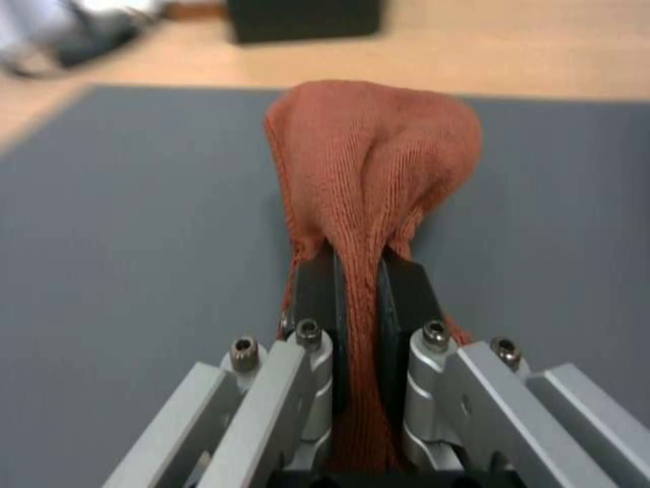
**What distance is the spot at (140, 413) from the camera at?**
Approx. 17.6 centimetres.

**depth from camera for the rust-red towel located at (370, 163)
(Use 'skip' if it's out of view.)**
Approx. 13.0 centimetres.

